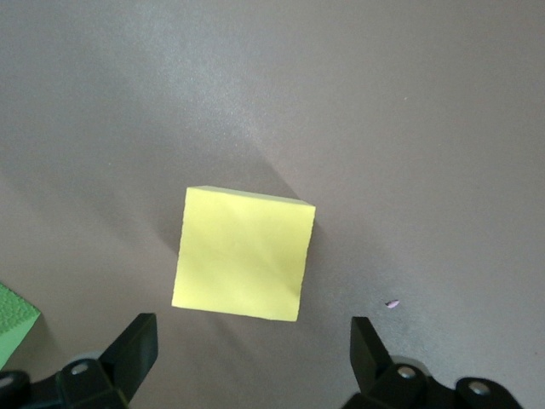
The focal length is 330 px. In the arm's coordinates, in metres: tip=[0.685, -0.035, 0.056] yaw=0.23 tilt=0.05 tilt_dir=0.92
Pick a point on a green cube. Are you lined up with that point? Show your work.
Green cube: pixel (13, 316)
Where the gripper would land: (256, 294)
Gap right in the picture ~ -0.153 m
Gap up in the picture ~ -0.004 m
Picture right, in the arm's axes = (cos(yaw), sin(yaw)) = (cos(0.23), sin(0.23)) = (0.974, 0.228)
Picture up, in the arm's axes = (-sin(yaw), cos(yaw)) = (-0.228, 0.974)
Move = gap right * picture right + gap up * picture up = -0.153 * (0.974, 0.228) + (-0.004) * (-0.228, 0.974) = (-0.148, -0.039) m
Goal = tip + move = (0.685, -0.035) + (-0.148, -0.039) = (0.537, -0.074) m
Distance to move = sqrt((-0.148)**2 + (-0.039)**2) = 0.153 m
Lined up (within 0.02 m)? 0.153 >= 0.02, so no
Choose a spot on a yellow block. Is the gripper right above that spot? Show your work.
Yellow block: pixel (243, 254)
Where the gripper would land: (256, 294)
Gap right in the picture ~ -0.005 m
Gap up in the picture ~ 0.039 m
Picture right, in the arm's axes = (cos(yaw), sin(yaw)) = (cos(0.23), sin(0.23)) = (0.974, 0.228)
Picture up, in the arm's axes = (-sin(yaw), cos(yaw)) = (-0.228, 0.974)
Move = gap right * picture right + gap up * picture up = -0.005 * (0.974, 0.228) + 0.039 * (-0.228, 0.974) = (-0.014, 0.037) m
Goal = tip + move = (0.685, -0.035) + (-0.014, 0.037) = (0.671, 0.002) m
Distance to move = sqrt((-0.014)**2 + 0.037**2) = 0.040 m
Lined up (within 0.02 m)? 0.040 >= 0.02, so no
